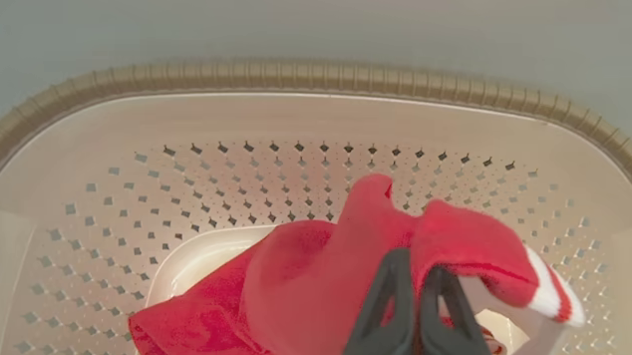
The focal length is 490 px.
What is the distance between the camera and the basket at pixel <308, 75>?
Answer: 8.7 inches.
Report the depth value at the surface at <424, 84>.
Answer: 8.5 inches.
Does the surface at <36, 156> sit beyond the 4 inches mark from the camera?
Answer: Yes.
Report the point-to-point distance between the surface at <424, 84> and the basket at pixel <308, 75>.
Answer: 2.0 inches.
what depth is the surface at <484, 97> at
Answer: 8.3 inches.
